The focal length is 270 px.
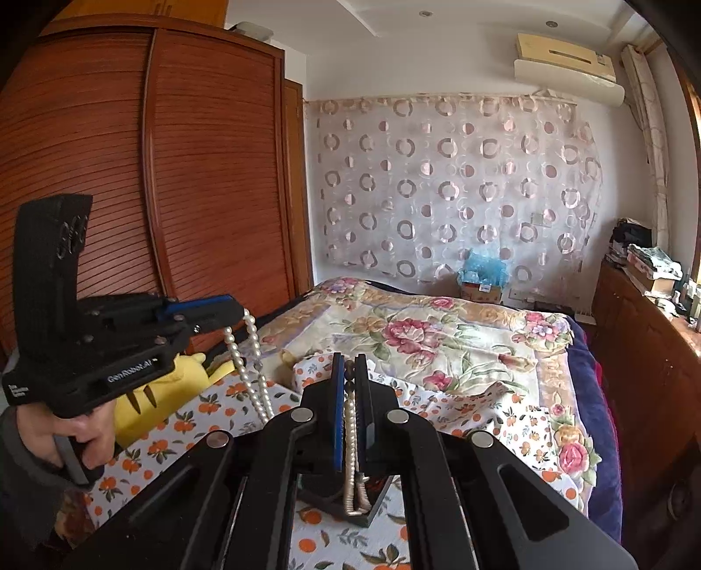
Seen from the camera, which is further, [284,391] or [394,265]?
[394,265]

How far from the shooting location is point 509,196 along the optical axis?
1.569m

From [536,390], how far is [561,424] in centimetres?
18.1

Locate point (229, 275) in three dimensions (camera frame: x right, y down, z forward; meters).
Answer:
(-0.514, -0.089, 1.081)

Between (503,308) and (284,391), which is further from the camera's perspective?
(503,308)

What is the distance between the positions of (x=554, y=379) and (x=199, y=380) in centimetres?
123.4

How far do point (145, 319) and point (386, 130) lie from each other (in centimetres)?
210.1

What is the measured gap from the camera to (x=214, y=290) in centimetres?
101.5

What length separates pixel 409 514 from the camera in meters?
0.048

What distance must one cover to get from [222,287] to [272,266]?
1.072 feet

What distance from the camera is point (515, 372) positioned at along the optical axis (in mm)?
843

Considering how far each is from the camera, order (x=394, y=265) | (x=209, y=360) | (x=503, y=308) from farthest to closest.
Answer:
1. (x=394, y=265)
2. (x=503, y=308)
3. (x=209, y=360)

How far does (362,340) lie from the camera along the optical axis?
1.126m

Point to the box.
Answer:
(334, 502)

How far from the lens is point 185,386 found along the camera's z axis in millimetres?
648

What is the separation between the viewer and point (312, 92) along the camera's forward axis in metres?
1.876

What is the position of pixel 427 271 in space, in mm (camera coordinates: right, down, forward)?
(623, -192, 2079)

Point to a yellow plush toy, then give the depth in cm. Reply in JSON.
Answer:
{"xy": [175, 386], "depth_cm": 62.4}

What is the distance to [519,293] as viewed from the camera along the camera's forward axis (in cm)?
174.5
